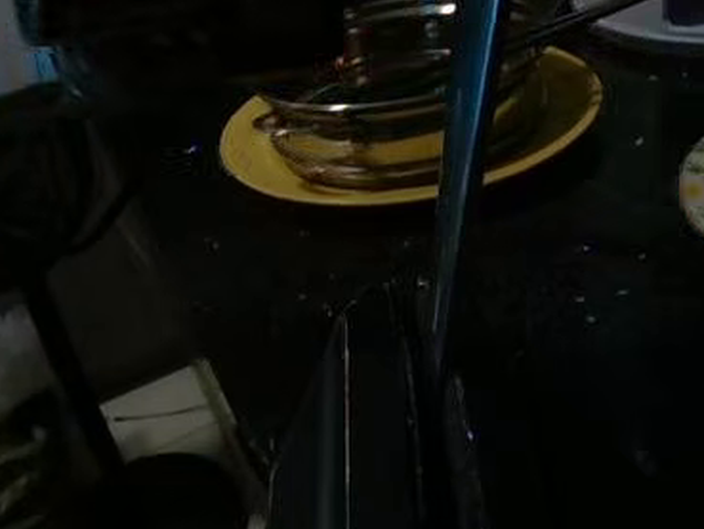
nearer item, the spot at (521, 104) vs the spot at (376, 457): the spot at (376, 457)
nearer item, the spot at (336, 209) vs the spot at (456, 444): the spot at (456, 444)
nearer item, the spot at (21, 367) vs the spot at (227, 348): the spot at (227, 348)
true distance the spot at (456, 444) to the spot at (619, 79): 43 centimetres
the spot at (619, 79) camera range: 46 centimetres
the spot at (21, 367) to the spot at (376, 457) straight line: 109 centimetres
